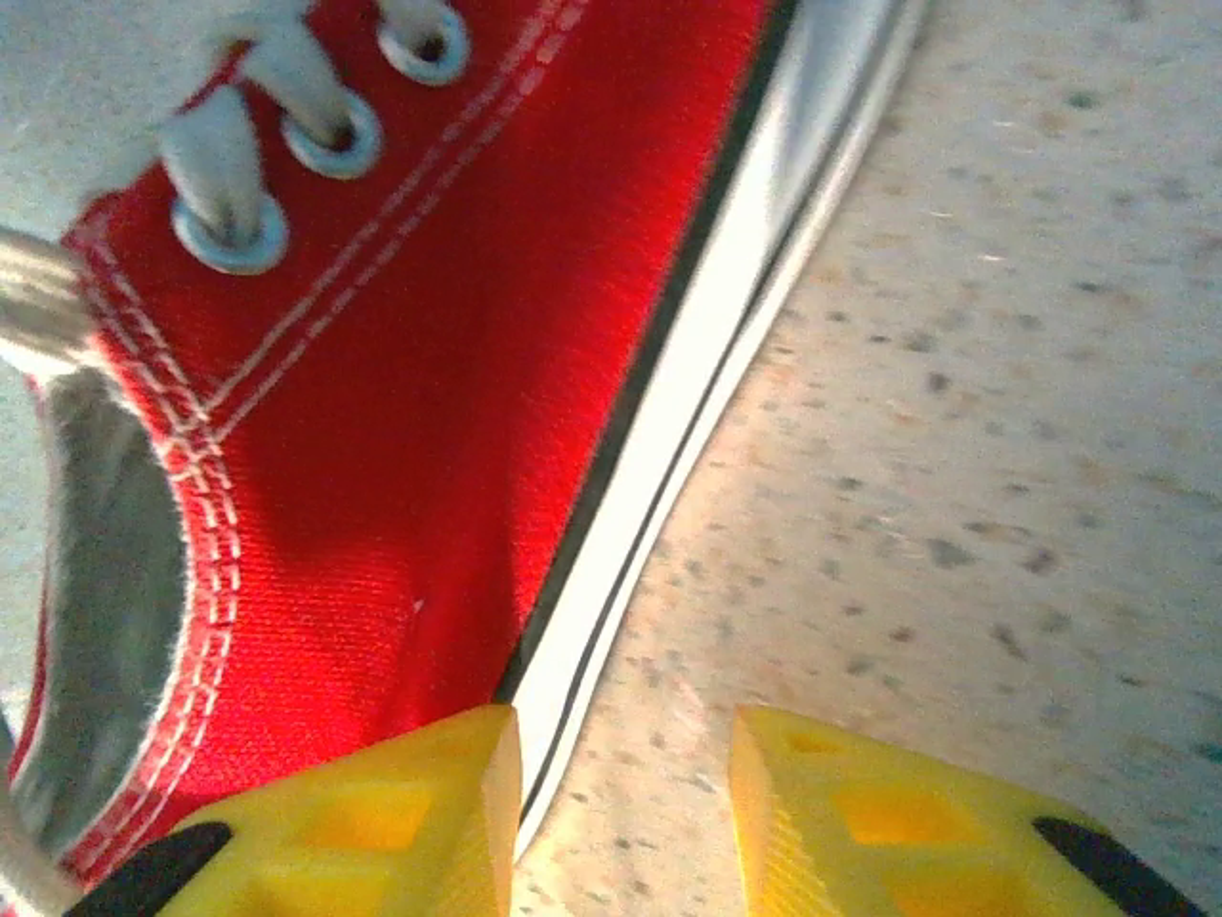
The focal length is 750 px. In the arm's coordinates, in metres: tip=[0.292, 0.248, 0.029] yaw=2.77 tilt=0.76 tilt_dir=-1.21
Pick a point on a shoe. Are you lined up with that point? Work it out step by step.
Shoe: pixel (388, 362)
Spot straight below the gripper: (698, 710)
Offset right in the image ≈ -0.029 m
Offset up in the image ≈ 0.050 m
Image right, in the arm's axes = (cos(yaw), sin(yaw)) = (cos(2.77), sin(2.77)) = (-0.932, 0.363)
Image up, in the arm's axes = (-sin(yaw), cos(yaw)) = (-0.363, -0.932)
Move = offset right * image right + offset up * image up = -0.029 * (-0.932, 0.363) + 0.050 * (-0.363, -0.932) = (0.009, -0.057) m
New position = tip + move = (0.292, 0.248) + (0.009, -0.057) = (0.301, 0.191) m
Distance to move = sqrt(0.009^2 + (-0.057)^2) = 0.058 m
Lined up (within 0.02 m)? 0.058 >= 0.02, so no
